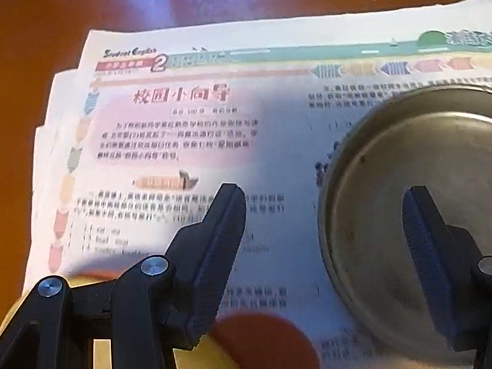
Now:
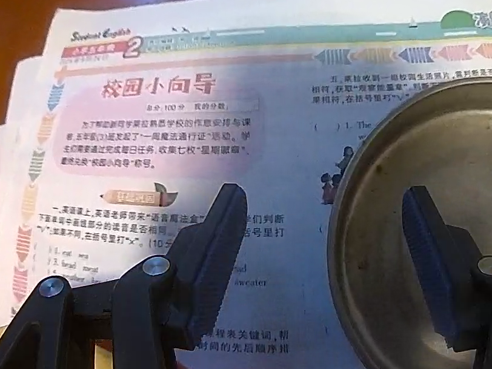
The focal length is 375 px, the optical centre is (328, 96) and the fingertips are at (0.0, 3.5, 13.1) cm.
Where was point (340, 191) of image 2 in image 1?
[328, 177]
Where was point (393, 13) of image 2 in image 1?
[377, 34]
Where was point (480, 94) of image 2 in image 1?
[448, 99]
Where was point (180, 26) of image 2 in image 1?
[200, 46]
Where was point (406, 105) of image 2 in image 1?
[383, 107]
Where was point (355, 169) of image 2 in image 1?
[341, 159]
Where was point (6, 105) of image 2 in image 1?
[45, 109]
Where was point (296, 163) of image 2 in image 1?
[295, 154]
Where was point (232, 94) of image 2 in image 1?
[243, 101]
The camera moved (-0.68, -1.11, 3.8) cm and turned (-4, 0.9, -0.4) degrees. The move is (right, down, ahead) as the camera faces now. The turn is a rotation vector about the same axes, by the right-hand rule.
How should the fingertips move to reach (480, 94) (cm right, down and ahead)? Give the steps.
In image 1: (448, 99)
Lens distortion: too large to triangulate
Depth ≈ 15.3 cm
Right of the camera ≈ 6.6 cm
Down from the camera ≈ -0.1 cm
Offset = (right, down, depth) − fingertips = (6.6, -0.1, 15.3) − (0.0, 3.5, 13.1) = (6.6, -3.6, 2.2) cm
Would closing now pinch that exact spot? no
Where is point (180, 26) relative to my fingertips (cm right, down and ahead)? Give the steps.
In image 1: (200, 46)
Lens distortion: too large to triangulate
Depth ≈ 18.6 cm
Right of the camera ≈ -7.8 cm
Down from the camera ≈ -3.7 cm
Offset = (right, down, depth) − fingertips = (-7.8, -3.7, 18.6) − (0.0, 3.5, 13.1) = (-7.8, -7.2, 5.5) cm
Would closing now pinch that exact spot? no
